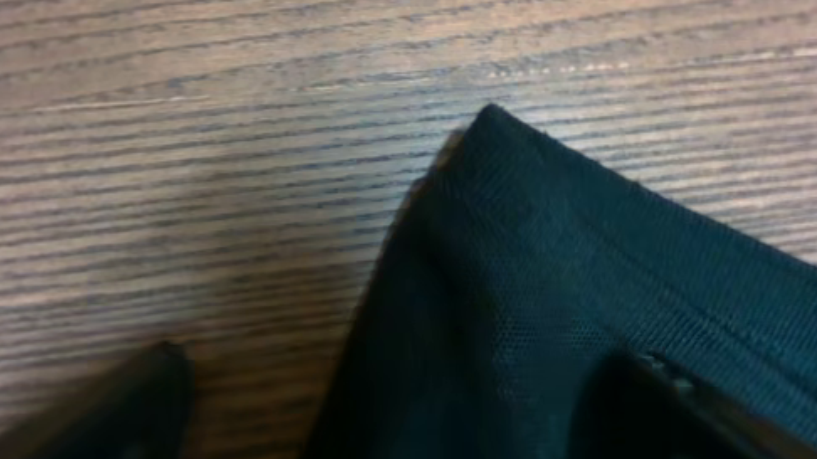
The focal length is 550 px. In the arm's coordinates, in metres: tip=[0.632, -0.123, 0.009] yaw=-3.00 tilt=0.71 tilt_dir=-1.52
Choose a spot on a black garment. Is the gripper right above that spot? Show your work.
Black garment: at (547, 269)
Going straight down, the gripper lands at: (405, 370)
Error right in the picture ≈ 0.027 m
Error up in the picture ≈ 0.018 m
Picture right, in the arm's axes = (cos(yaw), sin(yaw)) = (cos(-3.00), sin(-3.00)) = (-0.990, -0.141)
Picture up, in the arm's axes = (-sin(yaw), cos(yaw)) = (0.141, -0.990)
Move = error right × picture right + error up × picture up = 0.027 × (-0.990, -0.141) + 0.018 × (0.141, -0.990) = (-0.024, -0.022) m
Goal = tip + move = (0.632, -0.123) + (-0.024, -0.022) = (0.608, -0.145) m
Length of the move = √((-0.024)² + (-0.022)²) = 0.033 m
Lined up (within 0.02 m)? 0.033 ≥ 0.02, so no
